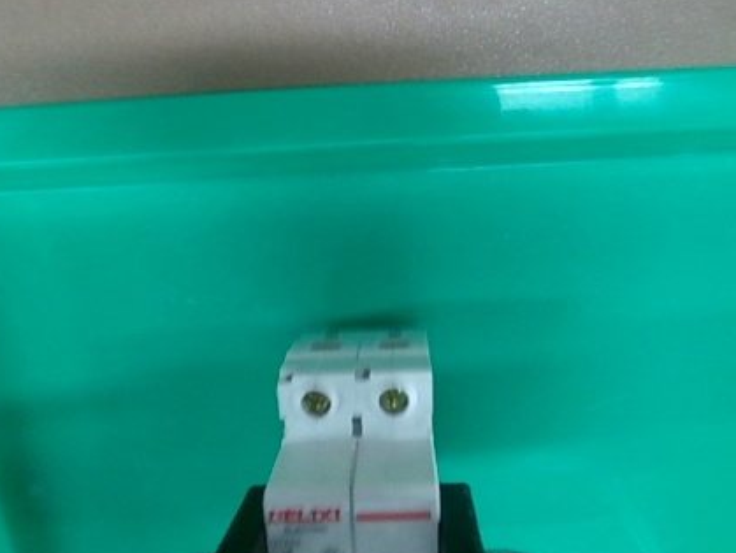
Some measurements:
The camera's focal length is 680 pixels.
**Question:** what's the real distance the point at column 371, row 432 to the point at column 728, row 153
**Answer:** 13 centimetres

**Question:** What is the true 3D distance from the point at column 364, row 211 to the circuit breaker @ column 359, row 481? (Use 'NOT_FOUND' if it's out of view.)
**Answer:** 8 centimetres

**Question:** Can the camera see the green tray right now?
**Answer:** Yes

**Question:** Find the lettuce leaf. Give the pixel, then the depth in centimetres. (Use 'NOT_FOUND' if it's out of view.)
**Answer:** NOT_FOUND

